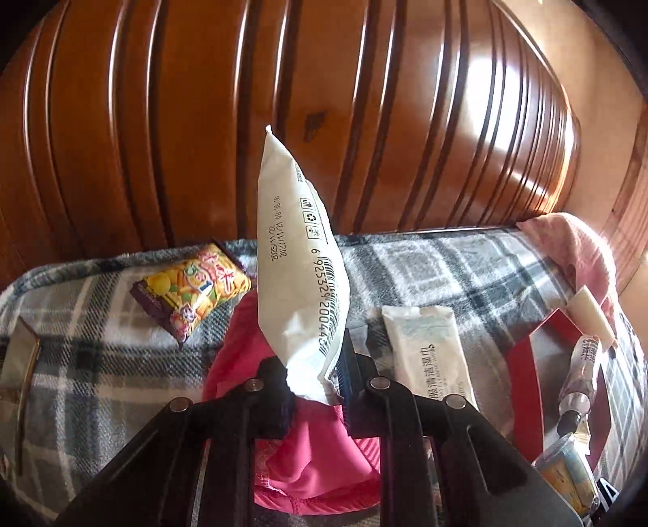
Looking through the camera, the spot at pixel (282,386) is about eighty millimetres away.
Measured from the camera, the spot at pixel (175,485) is forty-six millimetres away.
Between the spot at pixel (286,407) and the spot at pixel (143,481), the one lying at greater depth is the spot at pixel (286,407).
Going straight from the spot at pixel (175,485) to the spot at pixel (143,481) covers seven millimetres.
